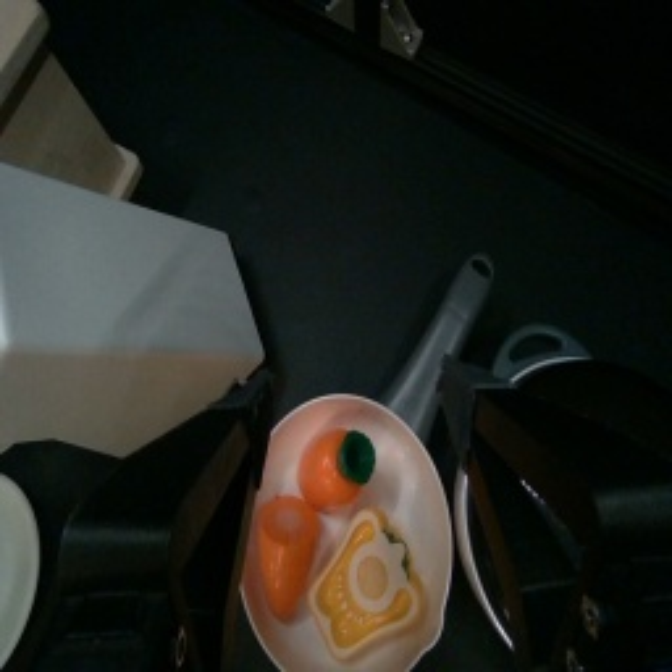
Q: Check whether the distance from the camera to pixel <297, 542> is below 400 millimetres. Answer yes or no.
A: yes
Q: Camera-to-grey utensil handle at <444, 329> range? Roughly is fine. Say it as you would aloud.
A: two hundred thirty-seven millimetres
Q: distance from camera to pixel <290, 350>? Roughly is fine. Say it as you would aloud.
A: two hundred seventy-four millimetres
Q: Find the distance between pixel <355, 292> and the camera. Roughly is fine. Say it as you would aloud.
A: two hundred eighty-one millimetres
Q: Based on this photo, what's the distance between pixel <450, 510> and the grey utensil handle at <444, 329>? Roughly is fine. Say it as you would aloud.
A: seventy-five millimetres
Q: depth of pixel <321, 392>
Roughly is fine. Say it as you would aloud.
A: two hundred sixty-five millimetres
